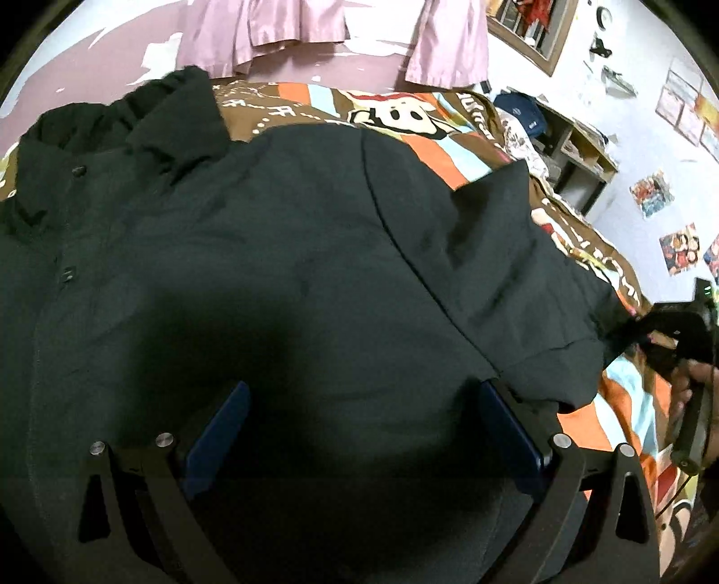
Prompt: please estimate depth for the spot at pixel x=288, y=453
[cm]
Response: Looks like 8.8 cm.

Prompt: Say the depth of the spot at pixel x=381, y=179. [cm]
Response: Depth: 15.8 cm.

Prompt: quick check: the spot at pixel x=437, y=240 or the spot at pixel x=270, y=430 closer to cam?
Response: The spot at pixel x=270, y=430, it seems.

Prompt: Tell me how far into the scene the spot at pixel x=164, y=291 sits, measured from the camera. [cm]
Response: 11.1 cm or so.

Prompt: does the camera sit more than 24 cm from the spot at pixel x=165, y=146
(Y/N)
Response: N.

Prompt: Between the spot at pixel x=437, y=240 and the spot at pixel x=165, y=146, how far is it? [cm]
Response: roughly 20.2 cm

